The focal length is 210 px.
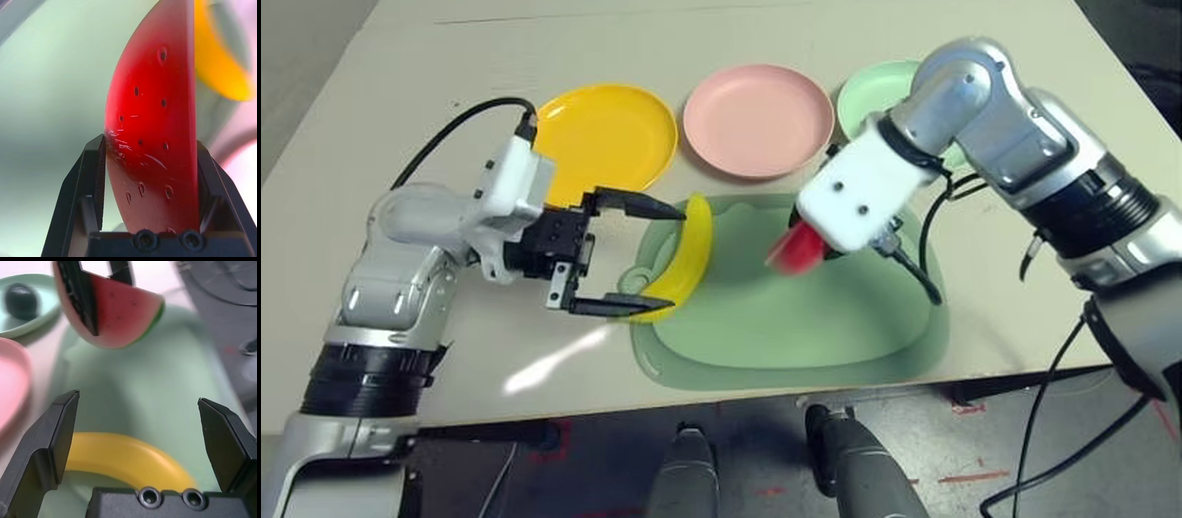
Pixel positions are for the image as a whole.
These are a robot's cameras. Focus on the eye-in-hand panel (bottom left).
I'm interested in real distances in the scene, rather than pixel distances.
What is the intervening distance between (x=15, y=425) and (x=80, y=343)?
14.4 centimetres

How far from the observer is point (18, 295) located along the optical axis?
1.043 ft

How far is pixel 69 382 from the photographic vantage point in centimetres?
26.3

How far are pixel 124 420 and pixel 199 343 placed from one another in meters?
0.152

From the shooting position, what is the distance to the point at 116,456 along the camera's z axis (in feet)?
0.540

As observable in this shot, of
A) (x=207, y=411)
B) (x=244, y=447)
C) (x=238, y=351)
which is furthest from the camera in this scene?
(x=238, y=351)

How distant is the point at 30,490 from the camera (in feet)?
0.239

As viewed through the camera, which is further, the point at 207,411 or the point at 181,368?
the point at 181,368

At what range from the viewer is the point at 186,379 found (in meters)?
0.250

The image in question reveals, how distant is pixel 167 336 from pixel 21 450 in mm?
269

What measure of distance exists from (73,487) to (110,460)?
5.4cm

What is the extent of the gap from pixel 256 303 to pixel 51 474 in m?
2.235

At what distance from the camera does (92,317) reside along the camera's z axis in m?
0.184

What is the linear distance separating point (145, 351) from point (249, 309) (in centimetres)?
192.3

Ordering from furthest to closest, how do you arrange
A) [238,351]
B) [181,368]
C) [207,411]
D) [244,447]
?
[238,351] → [181,368] → [207,411] → [244,447]

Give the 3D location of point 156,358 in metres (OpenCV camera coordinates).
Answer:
(0.036, -0.041, 0.283)

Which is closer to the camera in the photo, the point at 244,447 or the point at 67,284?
the point at 244,447

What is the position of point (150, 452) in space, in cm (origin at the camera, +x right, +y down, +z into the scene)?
(1.7, 4.9, 16.5)

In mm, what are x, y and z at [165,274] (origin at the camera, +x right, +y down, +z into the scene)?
(74, -232, 426)

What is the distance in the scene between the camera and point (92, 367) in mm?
277

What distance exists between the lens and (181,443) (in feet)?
0.664

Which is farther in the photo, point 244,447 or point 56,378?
point 56,378

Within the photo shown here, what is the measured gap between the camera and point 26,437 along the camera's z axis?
0.081 m
